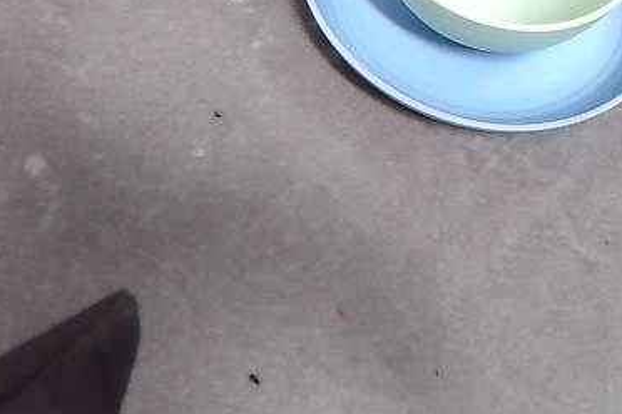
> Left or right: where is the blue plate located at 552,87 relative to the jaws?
Right.
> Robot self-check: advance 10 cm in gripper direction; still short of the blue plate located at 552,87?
Yes.
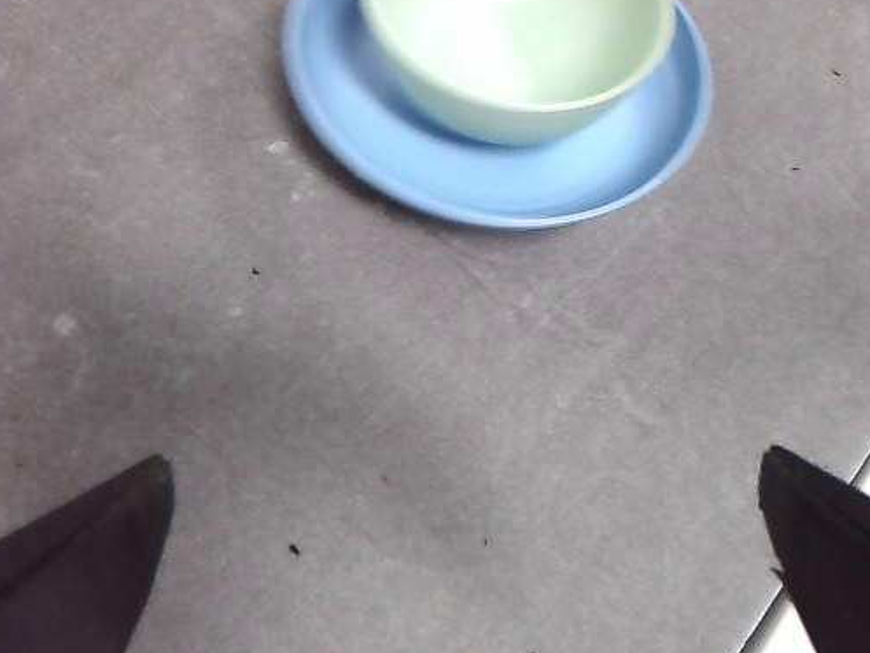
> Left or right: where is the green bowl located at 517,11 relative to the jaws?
Right.
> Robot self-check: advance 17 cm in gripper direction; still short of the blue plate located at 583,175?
Yes.
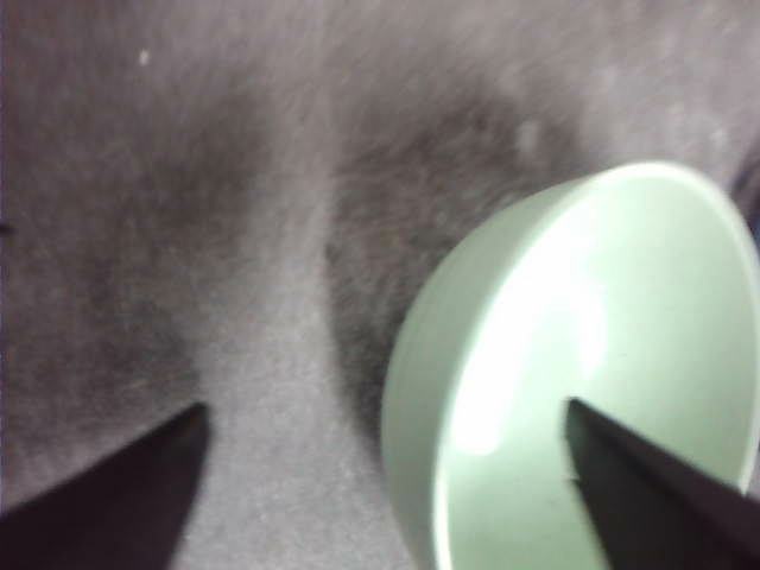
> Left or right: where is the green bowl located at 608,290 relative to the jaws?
Right.
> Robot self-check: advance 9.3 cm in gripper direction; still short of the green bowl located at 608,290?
No.
